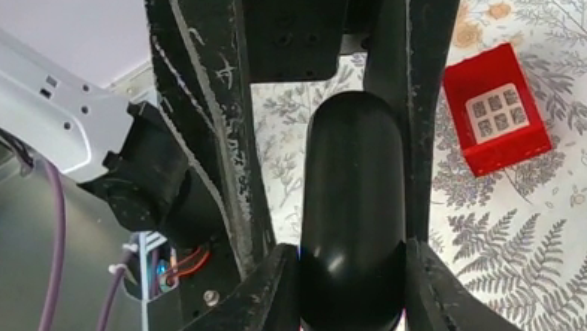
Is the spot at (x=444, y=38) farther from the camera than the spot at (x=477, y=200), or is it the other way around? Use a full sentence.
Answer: As for the spot at (x=444, y=38) and the spot at (x=477, y=200), the farther away is the spot at (x=477, y=200).
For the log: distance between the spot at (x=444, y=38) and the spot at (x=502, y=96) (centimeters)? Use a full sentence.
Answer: A string stretched from the spot at (x=444, y=38) to the spot at (x=502, y=96) would measure 39.3 cm.
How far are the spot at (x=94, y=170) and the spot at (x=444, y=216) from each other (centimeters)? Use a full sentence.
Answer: The real-world distance between the spot at (x=94, y=170) and the spot at (x=444, y=216) is approximately 27.0 cm.
